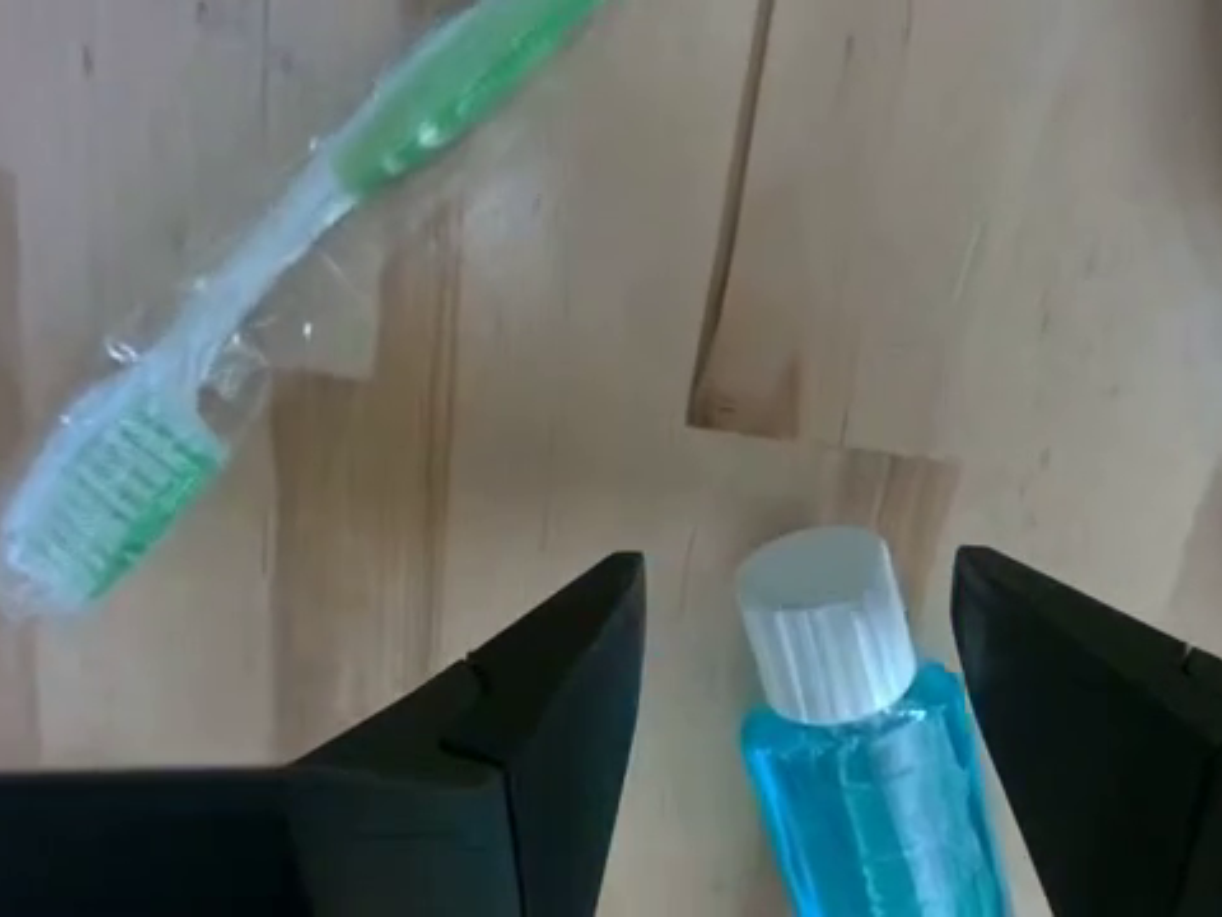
Compared with panning left, does panning the camera right carry less or more chance of the white cap located at [821, 620] blocking the middle of the view?

more

Suppose the image is cut down the middle and the two halves trade places. Would the white cap located at [821, 620] then sit in the left-hand half?

yes

